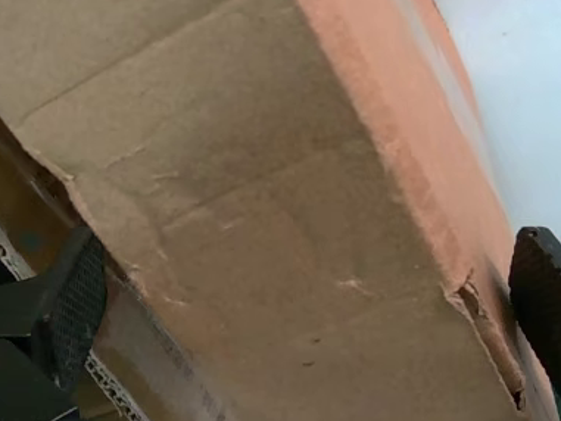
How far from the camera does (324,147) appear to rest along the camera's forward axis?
0.344 feet

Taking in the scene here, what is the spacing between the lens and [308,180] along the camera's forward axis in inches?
4.27

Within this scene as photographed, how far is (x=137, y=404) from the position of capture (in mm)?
195

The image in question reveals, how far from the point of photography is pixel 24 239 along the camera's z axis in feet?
0.551

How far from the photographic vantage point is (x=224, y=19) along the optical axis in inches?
3.81

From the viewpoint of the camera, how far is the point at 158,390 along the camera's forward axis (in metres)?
0.205

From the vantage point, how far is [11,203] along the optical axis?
16.7cm

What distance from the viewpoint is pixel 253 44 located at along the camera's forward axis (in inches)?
3.86
